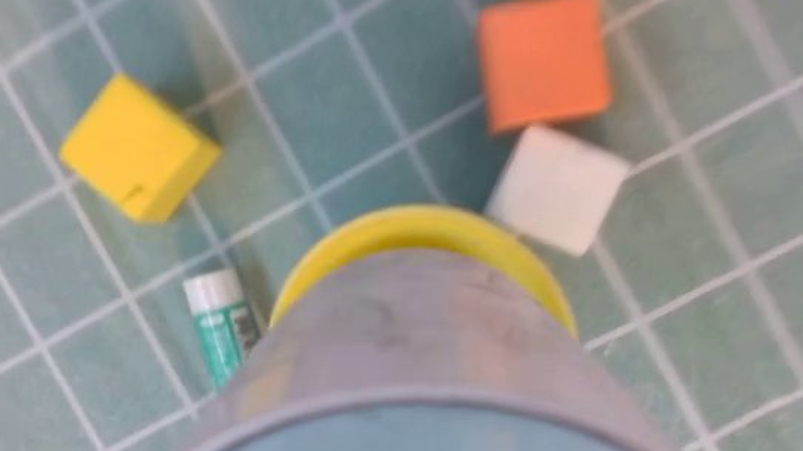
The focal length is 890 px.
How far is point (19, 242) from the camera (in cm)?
33.7
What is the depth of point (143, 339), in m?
0.33
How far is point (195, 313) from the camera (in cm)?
31.7
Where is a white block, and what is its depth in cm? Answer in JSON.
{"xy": [559, 186], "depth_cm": 28.3}
